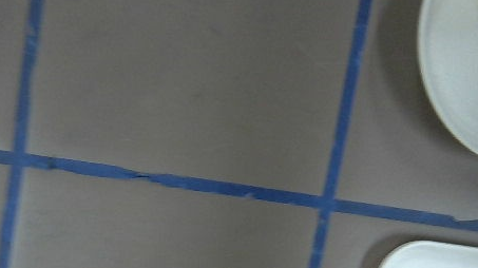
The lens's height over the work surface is 37.3cm.
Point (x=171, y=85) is 0.0cm above the work surface.
